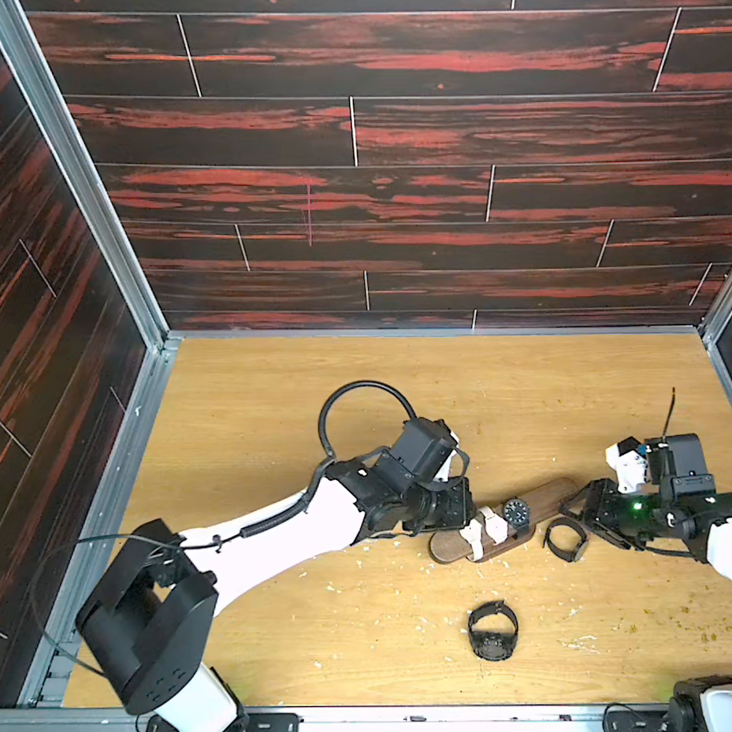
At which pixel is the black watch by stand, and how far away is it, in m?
(548, 540), 0.924 m
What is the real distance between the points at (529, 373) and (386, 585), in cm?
51.4
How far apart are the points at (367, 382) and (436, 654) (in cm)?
40.3
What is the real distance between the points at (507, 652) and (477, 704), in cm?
7.9
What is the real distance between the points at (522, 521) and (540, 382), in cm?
36.1
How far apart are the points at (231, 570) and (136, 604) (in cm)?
8.4
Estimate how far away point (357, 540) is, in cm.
60.4
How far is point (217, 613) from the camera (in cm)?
46.8
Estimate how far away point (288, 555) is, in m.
0.526
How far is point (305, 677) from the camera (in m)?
0.808
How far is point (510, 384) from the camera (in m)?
1.144
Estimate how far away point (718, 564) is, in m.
0.594
